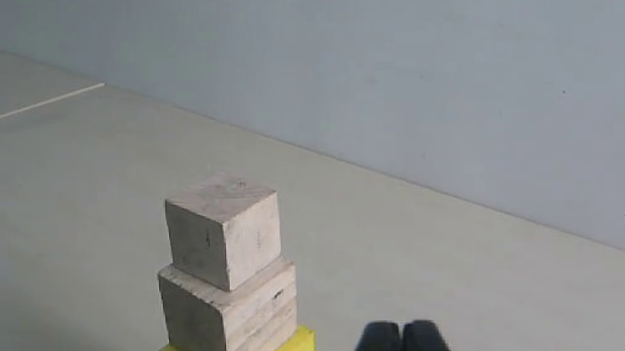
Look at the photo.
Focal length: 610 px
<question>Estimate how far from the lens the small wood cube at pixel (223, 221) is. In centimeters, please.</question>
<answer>28.2</answer>
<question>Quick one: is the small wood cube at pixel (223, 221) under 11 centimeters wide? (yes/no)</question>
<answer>Yes</answer>
